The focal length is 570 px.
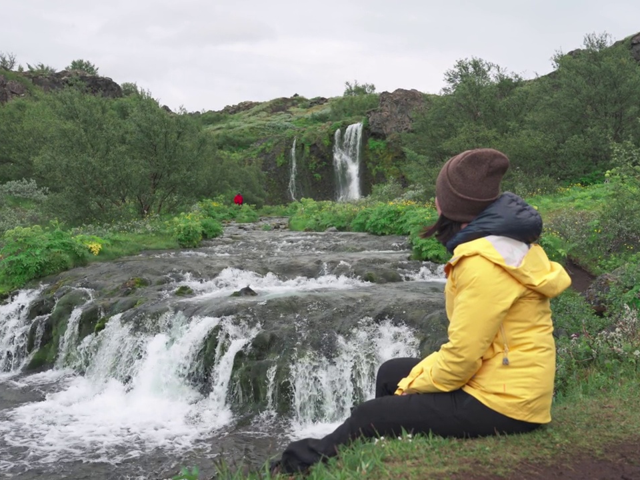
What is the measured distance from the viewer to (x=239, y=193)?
41508mm

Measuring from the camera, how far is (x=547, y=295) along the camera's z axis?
10.5 feet

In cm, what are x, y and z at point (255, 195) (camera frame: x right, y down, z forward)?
(-495, -344, 4371)

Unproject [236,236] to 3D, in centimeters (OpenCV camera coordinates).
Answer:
(-363, -16, 2493)

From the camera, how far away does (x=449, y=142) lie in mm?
24730

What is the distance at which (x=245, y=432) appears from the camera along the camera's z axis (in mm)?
8055

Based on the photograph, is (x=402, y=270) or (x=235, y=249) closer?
(x=402, y=270)

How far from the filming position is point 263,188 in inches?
1889

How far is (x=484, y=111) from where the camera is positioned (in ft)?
98.1

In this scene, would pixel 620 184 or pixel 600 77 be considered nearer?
pixel 620 184

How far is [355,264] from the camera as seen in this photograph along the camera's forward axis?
14593 millimetres

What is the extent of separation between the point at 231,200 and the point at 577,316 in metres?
34.8

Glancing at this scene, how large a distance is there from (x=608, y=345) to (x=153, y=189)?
23.9m

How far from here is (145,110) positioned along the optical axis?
27.2 meters

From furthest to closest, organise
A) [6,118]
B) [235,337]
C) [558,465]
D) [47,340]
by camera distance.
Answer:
[6,118] > [47,340] > [235,337] > [558,465]

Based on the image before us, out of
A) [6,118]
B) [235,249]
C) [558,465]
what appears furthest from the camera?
[6,118]

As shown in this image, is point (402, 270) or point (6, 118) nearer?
point (402, 270)

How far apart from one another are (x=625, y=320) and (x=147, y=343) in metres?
7.94

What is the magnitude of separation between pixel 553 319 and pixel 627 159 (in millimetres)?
3007

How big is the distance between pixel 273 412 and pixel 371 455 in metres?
5.27

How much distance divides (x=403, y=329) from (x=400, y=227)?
1192 centimetres

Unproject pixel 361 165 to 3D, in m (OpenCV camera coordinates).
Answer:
(3.62, -6.54, 50.22)

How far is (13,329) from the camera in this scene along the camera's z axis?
13.6m
